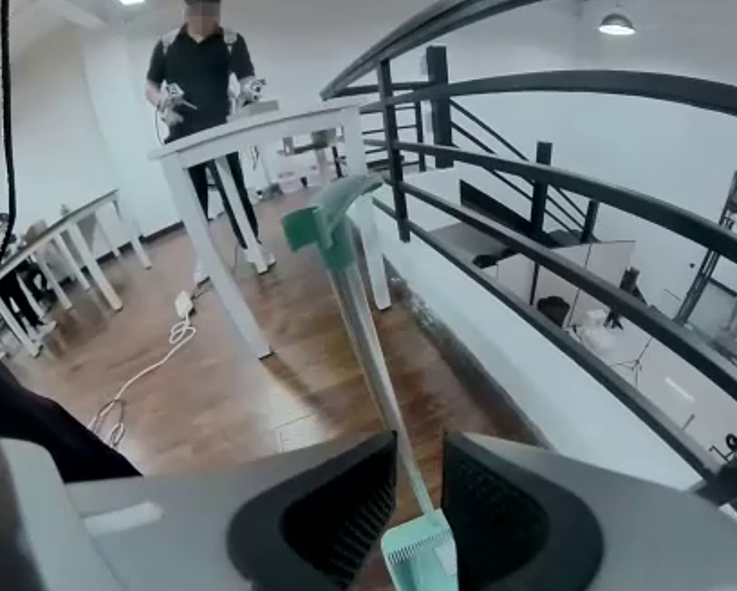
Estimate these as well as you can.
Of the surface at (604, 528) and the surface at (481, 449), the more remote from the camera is the surface at (481, 449).
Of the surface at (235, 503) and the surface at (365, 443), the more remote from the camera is the surface at (365, 443).
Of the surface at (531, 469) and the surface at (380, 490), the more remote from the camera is the surface at (380, 490).
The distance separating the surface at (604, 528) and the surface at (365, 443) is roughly 0.08 m.
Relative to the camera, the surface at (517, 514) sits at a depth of 0.06 m.
